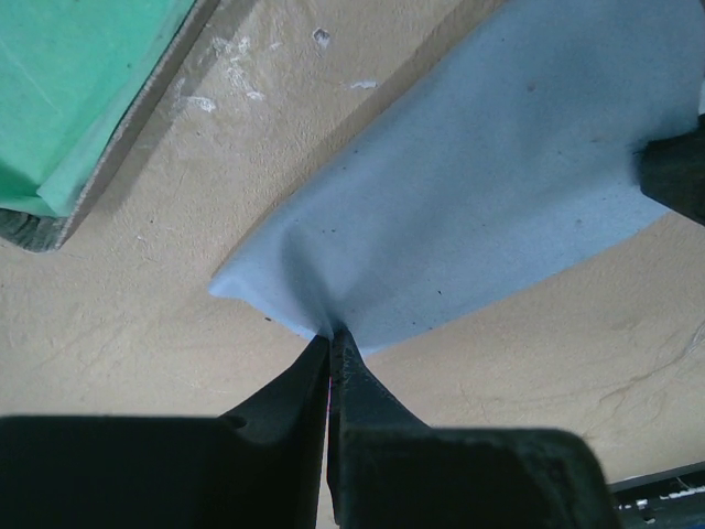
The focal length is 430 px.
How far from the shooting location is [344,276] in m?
0.130

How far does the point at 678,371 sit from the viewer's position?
17.2cm

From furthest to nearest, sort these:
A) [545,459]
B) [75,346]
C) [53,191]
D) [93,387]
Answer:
[93,387] > [75,346] > [53,191] > [545,459]

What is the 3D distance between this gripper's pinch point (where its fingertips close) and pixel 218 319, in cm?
4.4

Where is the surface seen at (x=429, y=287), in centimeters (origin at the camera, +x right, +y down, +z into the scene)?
(2.2, 0.6, 13.3)

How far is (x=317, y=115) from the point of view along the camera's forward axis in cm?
10.2

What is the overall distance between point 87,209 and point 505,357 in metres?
0.149

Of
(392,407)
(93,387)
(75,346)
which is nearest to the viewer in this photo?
(392,407)

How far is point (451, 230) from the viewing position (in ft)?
0.384

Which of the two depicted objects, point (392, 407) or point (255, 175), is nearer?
point (392, 407)

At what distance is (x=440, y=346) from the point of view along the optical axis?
0.164 m

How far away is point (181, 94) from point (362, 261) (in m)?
0.064

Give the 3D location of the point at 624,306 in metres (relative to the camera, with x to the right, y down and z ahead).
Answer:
(0.091, 0.013, 0.146)

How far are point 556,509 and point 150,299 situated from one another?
0.147 m

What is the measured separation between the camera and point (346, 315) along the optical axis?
14.3 cm

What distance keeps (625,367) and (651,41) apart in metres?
0.131

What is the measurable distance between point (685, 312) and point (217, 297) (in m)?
0.162

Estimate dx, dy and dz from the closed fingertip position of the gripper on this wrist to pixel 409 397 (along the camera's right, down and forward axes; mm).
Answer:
(31, 32, 41)

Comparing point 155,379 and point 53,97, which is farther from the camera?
point 155,379

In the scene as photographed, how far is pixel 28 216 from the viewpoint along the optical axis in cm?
11.3

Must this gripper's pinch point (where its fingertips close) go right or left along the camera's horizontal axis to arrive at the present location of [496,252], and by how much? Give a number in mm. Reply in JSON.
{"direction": "right", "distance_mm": 48}

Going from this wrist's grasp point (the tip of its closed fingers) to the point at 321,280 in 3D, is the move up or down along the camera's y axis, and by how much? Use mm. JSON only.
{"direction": "up", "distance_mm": 21}

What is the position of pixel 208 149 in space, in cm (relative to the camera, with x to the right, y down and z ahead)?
(-3.8, -3.0, 10.9)

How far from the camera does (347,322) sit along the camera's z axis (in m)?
0.145

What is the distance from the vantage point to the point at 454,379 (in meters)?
0.179

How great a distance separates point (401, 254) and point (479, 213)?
25 millimetres

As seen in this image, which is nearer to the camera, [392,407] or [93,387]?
[392,407]
